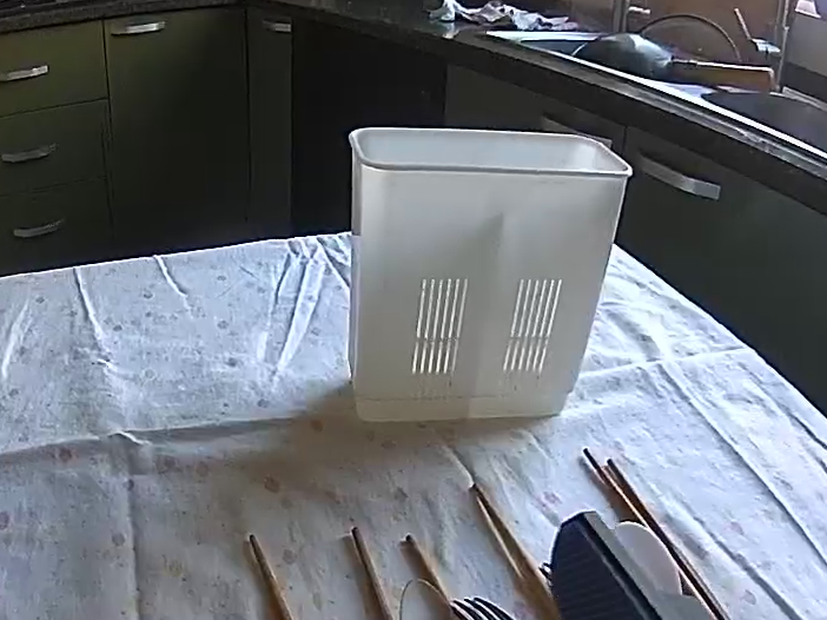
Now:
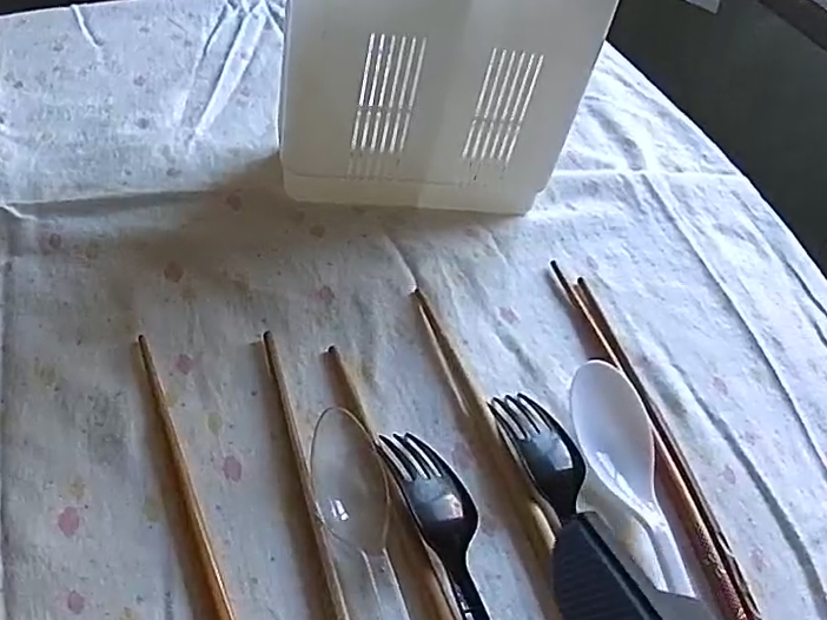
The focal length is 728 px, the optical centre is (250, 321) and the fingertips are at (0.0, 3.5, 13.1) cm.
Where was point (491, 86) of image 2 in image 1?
[521, 310]
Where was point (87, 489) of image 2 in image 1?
out of view
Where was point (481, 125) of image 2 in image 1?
[516, 343]
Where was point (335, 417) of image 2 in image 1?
[416, 588]
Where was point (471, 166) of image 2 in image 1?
[511, 378]
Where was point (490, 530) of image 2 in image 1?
out of view
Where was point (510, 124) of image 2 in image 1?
[540, 339]
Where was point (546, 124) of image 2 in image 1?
[569, 335]
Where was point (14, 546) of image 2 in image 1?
out of view
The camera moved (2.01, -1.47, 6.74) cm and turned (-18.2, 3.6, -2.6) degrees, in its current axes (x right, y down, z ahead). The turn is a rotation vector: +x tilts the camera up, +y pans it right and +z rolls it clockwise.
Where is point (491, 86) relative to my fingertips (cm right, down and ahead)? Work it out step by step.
In image 1: (521, 310)
Lens distortion: too large to triangulate
Depth by eye ≈ 29.5 cm
Right of the camera ≈ 10.6 cm
Down from the camera ≈ -10.3 cm
From the fingertips = (right, down, depth) - fingertips = (10.6, -10.3, 29.5) - (0.0, 3.5, 13.1) = (10.6, -13.8, 16.4) cm
Would closing now pinch that exact spot? no
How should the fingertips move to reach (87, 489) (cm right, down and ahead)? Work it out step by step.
In image 1: out of view, so can't triangulate
Depth by eye ≈ 24.8 cm
Right of the camera ≈ -5.8 cm
Down from the camera ≈ 5.9 cm
From the fingertips = (right, down, depth) - fingertips = (-5.8, 5.9, 24.8) - (0.0, 3.5, 13.1) = (-5.8, 2.4, 11.7) cm
Would closing now pinch that exact spot? no
